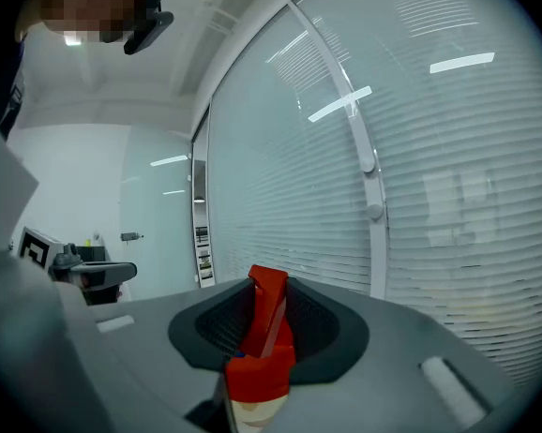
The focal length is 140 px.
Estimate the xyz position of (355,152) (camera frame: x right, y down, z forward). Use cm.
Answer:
(20.6, -15.4, 29.1)

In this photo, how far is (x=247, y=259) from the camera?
2.222ft

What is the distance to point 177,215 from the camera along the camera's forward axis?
1.62 meters

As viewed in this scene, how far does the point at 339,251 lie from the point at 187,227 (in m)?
1.88

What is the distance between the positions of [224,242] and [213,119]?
3.400ft

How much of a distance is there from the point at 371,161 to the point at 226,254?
86.5 centimetres

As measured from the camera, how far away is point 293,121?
420 millimetres

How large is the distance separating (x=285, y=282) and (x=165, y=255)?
76.16 inches

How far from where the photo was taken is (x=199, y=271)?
180.8 cm

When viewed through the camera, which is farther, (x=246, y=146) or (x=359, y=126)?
(x=246, y=146)

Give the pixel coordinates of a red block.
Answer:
(256, 367)

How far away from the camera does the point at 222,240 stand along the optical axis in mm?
892

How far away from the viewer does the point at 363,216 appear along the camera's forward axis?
0.29 m

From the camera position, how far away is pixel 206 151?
1095mm

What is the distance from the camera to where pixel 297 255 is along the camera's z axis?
1.469ft

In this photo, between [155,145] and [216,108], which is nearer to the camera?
[216,108]

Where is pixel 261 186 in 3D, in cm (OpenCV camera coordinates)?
(-4.1, -12.5, 56.6)

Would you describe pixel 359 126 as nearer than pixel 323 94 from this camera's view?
Yes
